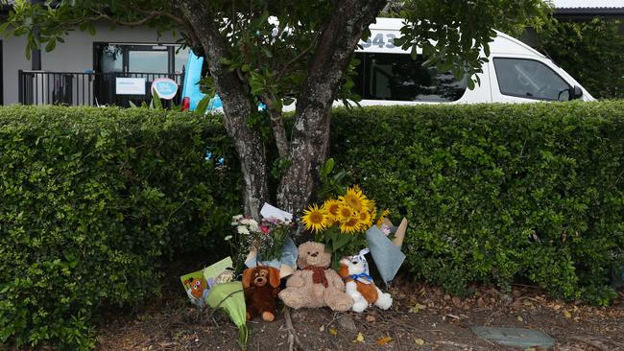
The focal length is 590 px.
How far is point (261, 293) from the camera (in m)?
3.93
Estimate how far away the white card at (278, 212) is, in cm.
413.1
